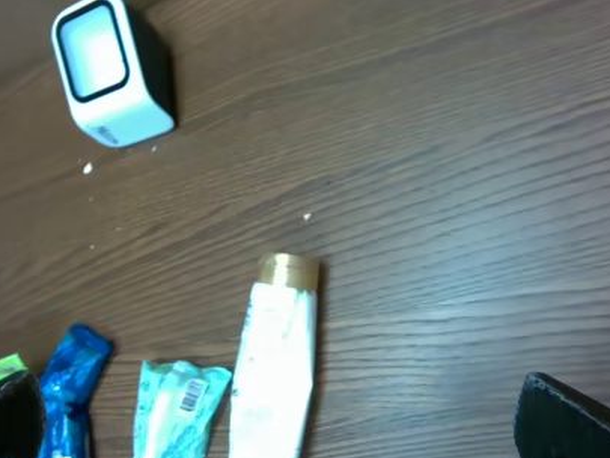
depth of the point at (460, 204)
approx. 37.3 cm
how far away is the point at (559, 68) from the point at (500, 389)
approx. 23.4 cm
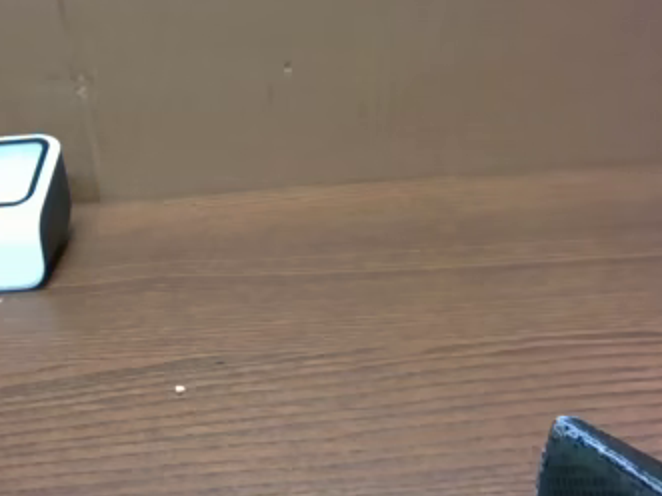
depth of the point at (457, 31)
approx. 58.4 cm
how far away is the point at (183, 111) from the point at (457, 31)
approx. 25.5 cm
